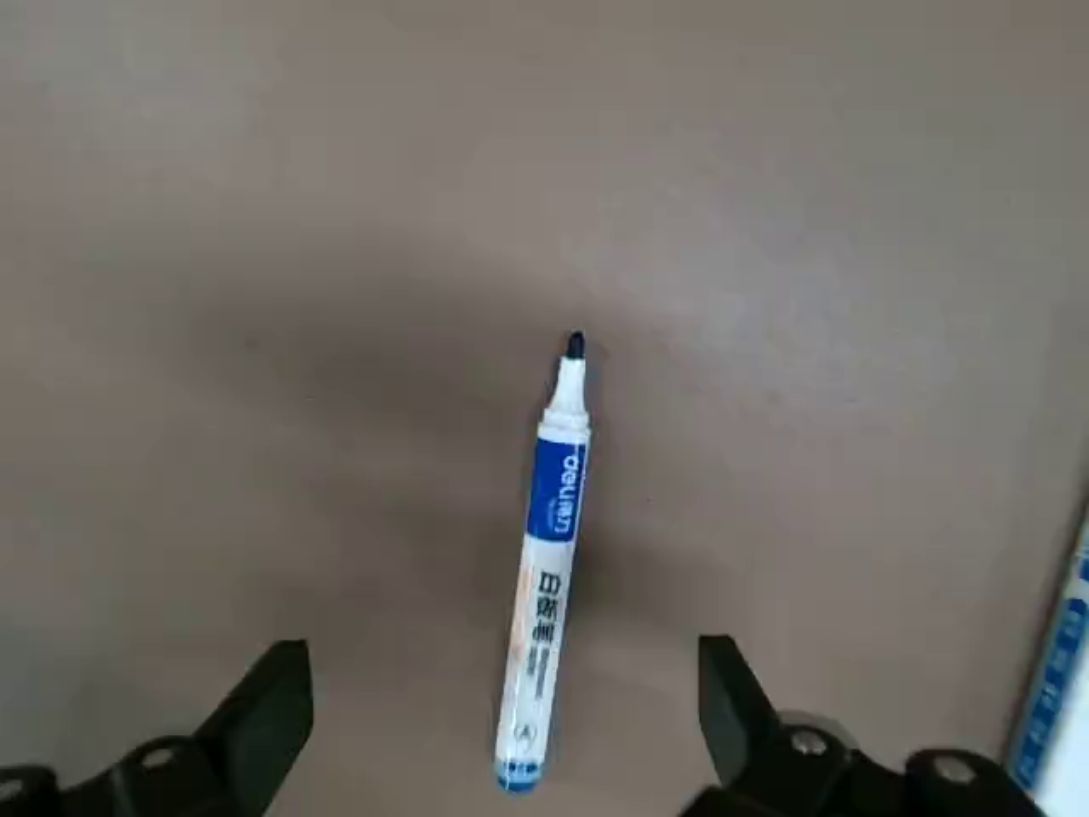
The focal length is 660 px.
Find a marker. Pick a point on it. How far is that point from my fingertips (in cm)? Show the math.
Where the fingertips would meet: at (510, 642), depth ≈ 15.6 cm
Marker: at (545, 577), depth ≈ 18.8 cm
Forward = object depth - fingertip depth = 18.8 - 15.6 = 3.2 cm
Right of the fingertips ≈ 0.8 cm
Down from the fingertips ≈ -0.7 cm
Distance = √(forward² + right² + down²) = √(3.2² + 0.8² + (-0.7)²) = 3.4 cm
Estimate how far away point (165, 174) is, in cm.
19.0
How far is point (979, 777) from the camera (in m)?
0.085
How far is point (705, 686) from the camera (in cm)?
13.0
